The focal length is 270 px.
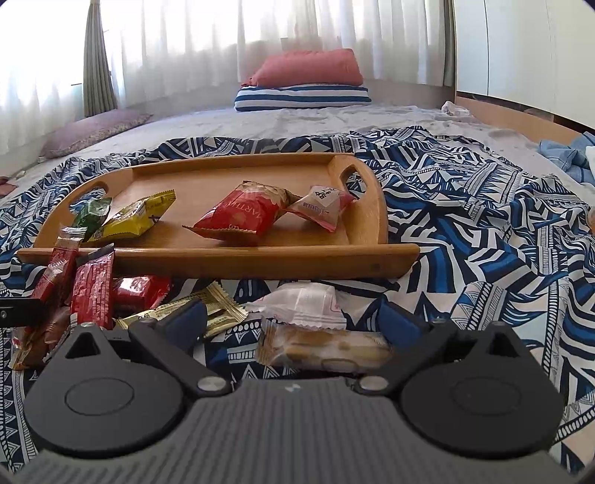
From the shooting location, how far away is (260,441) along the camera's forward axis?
0.040 meters

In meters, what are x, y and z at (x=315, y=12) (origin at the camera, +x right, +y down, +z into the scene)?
(0.126, -1.296, 1.214)

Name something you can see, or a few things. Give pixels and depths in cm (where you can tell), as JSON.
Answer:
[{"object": "clear-wrapped beige biscuit", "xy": [323, 348]}, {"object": "white pillow packet", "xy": [303, 303], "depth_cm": 12.9}]

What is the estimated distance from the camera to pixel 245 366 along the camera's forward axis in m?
0.124

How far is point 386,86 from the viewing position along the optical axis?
1.401m

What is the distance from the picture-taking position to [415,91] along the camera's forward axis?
4.585 ft

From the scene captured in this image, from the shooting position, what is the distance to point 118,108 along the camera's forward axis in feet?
4.719

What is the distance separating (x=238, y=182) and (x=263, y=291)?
7.77 inches

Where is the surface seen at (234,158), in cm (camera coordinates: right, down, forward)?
(-8.6, -11.3, 38.1)

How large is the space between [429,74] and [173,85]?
1575mm

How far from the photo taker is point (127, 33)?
118.1cm

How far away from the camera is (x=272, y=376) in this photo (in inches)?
4.43

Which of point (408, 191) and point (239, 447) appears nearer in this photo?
point (239, 447)

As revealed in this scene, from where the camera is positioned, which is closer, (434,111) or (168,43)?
(434,111)

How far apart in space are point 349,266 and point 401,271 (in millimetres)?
37

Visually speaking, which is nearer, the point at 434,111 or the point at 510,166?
the point at 510,166

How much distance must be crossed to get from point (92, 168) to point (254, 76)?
1014 mm

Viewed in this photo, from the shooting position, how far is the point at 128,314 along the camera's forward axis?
14.8cm
